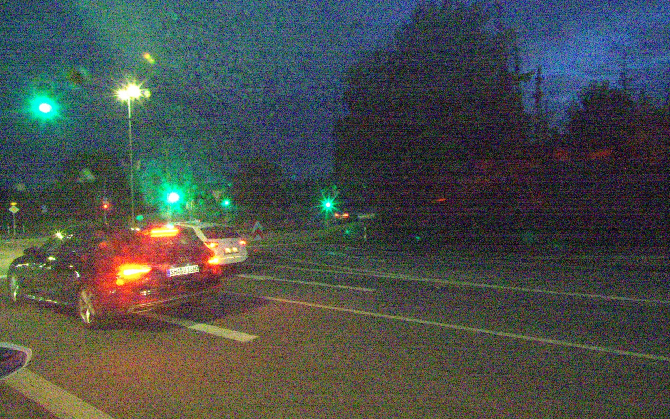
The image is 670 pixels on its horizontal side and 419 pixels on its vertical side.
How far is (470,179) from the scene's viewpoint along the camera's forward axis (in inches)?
706

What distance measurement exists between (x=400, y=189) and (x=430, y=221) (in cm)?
562

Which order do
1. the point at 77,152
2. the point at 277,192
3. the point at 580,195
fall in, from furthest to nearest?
the point at 277,192
the point at 77,152
the point at 580,195

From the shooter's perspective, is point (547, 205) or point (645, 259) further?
point (547, 205)

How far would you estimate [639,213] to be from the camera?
13.4 m

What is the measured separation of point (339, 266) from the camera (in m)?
11.0

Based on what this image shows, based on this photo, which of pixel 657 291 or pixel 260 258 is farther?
pixel 260 258

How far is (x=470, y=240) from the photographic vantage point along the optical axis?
1791 cm

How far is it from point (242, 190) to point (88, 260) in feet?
185

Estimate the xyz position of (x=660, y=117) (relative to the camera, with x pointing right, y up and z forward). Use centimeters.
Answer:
(1346, 392, 1420)

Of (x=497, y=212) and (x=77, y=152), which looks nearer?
(x=497, y=212)

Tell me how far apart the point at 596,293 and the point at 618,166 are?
460 inches

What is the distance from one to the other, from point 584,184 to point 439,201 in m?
6.54

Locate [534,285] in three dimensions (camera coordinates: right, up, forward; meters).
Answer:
(4.58, -1.54, 7.89)

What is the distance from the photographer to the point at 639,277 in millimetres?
8849

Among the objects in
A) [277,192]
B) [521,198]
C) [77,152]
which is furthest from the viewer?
[277,192]

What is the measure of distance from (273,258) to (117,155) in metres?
52.2

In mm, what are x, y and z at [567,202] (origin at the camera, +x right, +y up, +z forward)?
(10071, 572, 14842)

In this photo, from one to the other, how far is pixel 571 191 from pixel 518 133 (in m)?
3.39

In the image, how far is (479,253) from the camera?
1589cm

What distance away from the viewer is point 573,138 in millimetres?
19649

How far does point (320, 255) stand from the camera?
1441 cm

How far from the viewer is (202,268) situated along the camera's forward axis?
5219 mm
